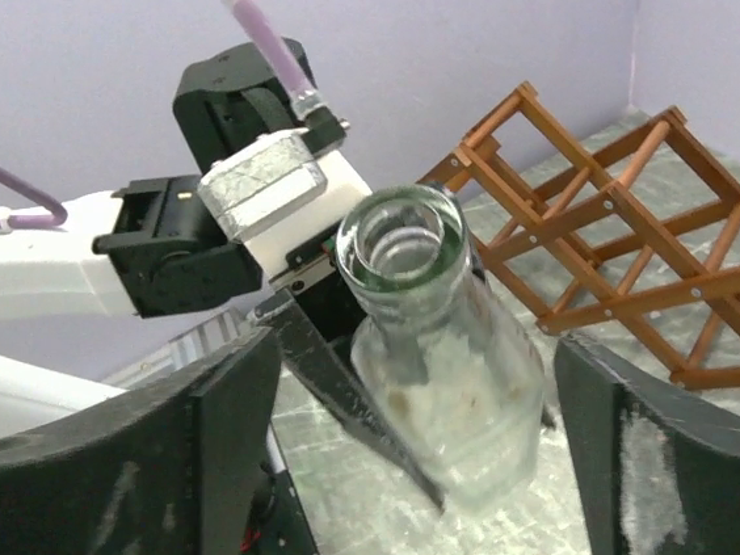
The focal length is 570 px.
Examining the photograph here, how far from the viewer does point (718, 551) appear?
6.0 centimetres

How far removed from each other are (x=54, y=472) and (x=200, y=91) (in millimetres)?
242

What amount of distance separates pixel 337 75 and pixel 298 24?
0.075m

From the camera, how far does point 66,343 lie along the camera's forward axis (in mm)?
762

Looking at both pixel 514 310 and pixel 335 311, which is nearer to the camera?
pixel 335 311

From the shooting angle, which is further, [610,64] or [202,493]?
[610,64]

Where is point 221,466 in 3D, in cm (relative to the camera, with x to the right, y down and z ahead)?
(-2.9, 3.7, 11.5)

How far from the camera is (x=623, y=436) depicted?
0.299 feet

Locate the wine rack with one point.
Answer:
(713, 244)

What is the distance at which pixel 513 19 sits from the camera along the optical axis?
73.4cm

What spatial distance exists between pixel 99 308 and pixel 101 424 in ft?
0.919

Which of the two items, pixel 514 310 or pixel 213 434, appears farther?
pixel 514 310

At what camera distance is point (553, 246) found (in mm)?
532

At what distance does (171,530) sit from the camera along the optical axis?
0.096 meters

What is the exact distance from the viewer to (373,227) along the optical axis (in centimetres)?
13.3

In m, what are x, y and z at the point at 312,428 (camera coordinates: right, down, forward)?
(-0.062, 0.169, 0.654)

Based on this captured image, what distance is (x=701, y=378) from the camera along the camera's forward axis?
50.8 centimetres

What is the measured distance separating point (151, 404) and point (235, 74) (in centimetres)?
22.3
